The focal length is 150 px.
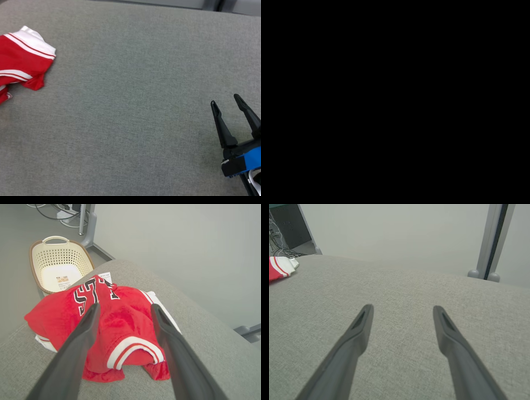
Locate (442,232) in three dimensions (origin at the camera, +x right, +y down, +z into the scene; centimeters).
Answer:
(15.6, -25.3, 53.9)

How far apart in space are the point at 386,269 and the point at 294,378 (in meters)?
0.282

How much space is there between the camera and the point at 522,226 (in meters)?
0.408

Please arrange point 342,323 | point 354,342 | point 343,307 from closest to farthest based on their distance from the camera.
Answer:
point 354,342 < point 342,323 < point 343,307

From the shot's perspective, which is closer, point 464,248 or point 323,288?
point 323,288

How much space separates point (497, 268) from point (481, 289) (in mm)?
328

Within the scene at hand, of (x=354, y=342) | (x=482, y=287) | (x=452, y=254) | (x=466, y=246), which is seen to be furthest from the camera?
(x=452, y=254)

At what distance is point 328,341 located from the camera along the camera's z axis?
0.198m

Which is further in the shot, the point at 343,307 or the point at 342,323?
the point at 343,307

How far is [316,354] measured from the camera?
0.609 ft

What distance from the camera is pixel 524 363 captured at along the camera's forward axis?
0.479ft

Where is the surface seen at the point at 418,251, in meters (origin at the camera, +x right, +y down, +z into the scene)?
(0.080, -0.214, 0.635)

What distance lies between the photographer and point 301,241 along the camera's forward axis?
199.0cm

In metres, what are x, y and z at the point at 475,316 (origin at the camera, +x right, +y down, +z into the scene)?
(0.106, 0.020, 0.205)

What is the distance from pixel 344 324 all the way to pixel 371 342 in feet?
0.185

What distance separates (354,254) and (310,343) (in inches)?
29.86

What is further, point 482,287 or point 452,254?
point 452,254

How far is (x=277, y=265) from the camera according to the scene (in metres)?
0.395

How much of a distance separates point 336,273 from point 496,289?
1.130 ft

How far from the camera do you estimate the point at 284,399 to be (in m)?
0.151

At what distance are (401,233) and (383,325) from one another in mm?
530

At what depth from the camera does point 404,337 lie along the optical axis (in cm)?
18.9

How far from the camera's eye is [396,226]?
0.625 meters
